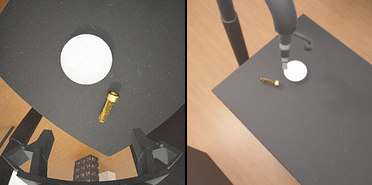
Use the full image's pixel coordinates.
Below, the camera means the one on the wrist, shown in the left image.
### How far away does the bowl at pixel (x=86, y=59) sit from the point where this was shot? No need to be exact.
23 cm

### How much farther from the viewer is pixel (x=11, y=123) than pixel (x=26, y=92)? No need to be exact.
98 cm

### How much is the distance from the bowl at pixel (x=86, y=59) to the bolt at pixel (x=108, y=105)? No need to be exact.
12 cm

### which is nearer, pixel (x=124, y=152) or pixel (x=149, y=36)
pixel (x=149, y=36)

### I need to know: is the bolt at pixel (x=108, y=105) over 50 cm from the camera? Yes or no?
no

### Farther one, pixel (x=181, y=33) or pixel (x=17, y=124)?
pixel (x=17, y=124)

